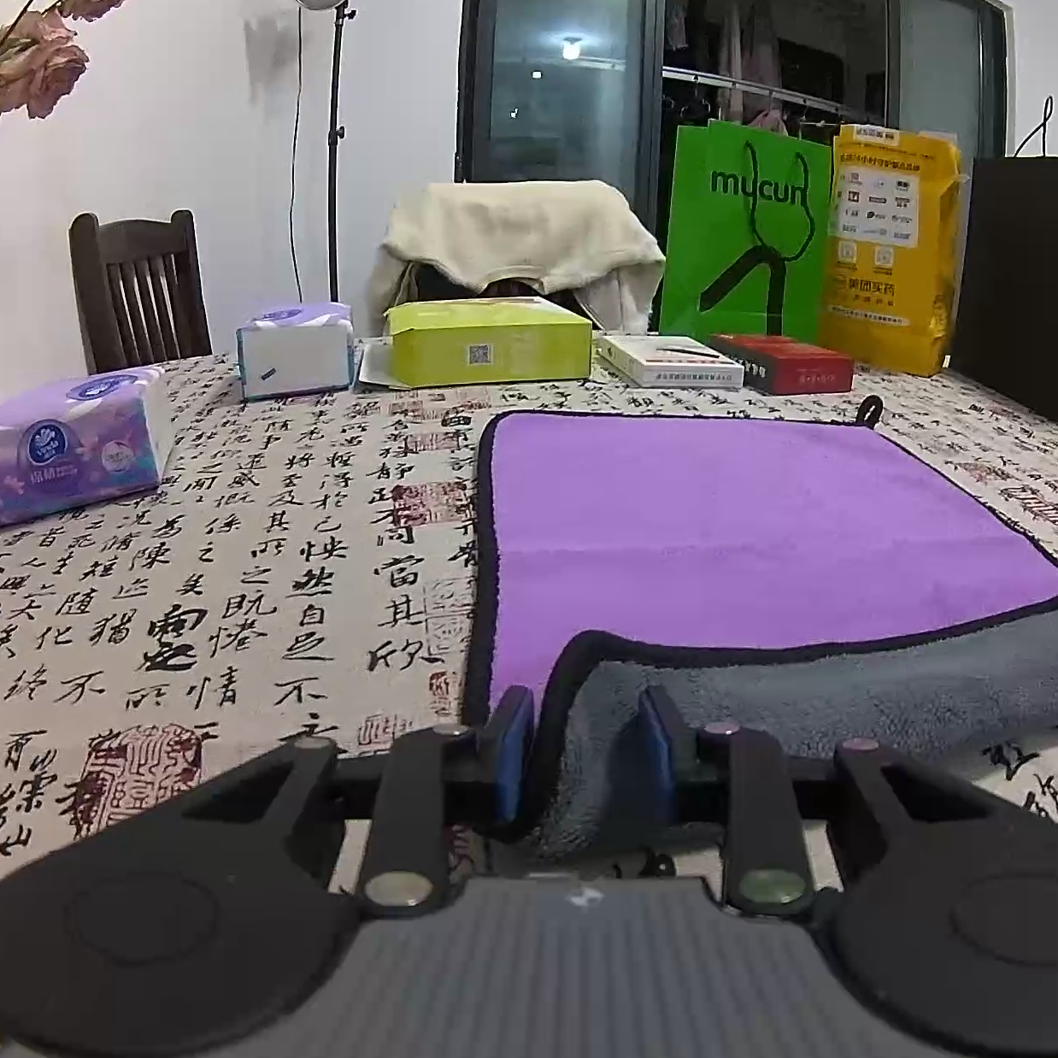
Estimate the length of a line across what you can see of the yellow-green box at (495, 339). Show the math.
True span ~ 17.0 cm
Endpoints: (391, 345), (592, 335)
Apparent span = sqrt((592 - 391)**2 + (345 - 335)**2) = 201 px
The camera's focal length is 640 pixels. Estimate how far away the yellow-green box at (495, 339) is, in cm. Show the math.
Distance from the camera = focal length * true span / apparent span = 640 * 17.0 / 201 = 54.1 cm
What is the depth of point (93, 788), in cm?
13.4
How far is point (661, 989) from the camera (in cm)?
4.5
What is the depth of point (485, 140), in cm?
177.5
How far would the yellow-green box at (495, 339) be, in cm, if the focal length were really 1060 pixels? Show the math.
Distance from the camera = focal length * true span / apparent span = 1060 * 17.0 / 201 = 89.7 cm
